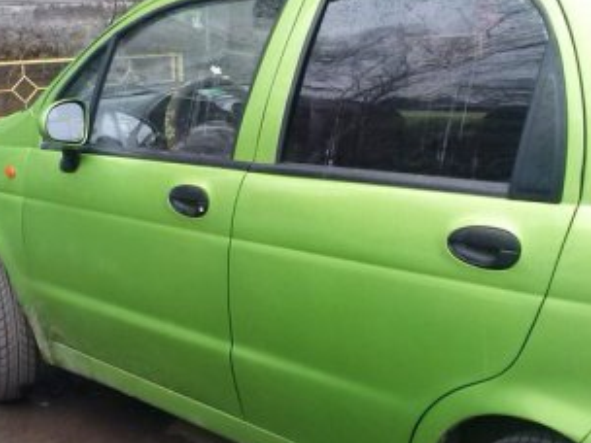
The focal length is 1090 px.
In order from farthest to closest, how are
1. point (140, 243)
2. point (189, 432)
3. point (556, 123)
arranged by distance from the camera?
point (189, 432) → point (140, 243) → point (556, 123)

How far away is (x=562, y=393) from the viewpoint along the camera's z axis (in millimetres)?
2360

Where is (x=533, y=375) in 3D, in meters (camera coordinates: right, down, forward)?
(0.52, 0.34, 2.41)

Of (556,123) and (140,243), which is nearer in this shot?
(556,123)

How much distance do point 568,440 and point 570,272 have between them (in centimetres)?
37

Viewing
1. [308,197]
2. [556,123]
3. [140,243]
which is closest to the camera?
[556,123]

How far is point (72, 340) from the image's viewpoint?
3953 mm

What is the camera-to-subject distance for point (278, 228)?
2.97m

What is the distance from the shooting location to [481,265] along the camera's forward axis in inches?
98.0

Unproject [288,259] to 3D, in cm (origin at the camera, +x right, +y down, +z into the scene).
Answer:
(-2, 10, 294)

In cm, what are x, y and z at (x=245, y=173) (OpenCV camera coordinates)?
(-14, -14, 313)

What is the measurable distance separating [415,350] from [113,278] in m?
1.31

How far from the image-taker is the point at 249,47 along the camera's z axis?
10.8 feet

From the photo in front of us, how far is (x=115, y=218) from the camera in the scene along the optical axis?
356 centimetres

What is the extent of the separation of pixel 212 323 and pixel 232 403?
0.82 feet

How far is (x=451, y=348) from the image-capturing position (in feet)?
8.39

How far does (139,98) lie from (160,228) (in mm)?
623

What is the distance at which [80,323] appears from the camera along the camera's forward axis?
3.84 metres

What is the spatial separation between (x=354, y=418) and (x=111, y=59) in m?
1.74

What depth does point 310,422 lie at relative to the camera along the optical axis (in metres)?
3.00

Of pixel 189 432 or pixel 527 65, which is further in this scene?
pixel 189 432

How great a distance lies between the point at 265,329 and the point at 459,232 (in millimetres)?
740
